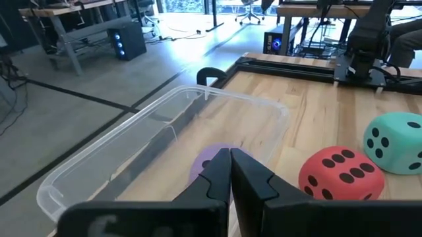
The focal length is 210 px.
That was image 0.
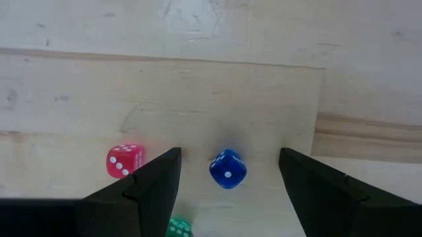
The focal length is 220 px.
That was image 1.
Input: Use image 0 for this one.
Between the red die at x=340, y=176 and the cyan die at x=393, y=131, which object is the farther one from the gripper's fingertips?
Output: The cyan die
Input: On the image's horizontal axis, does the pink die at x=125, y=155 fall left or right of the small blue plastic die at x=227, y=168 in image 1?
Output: Left
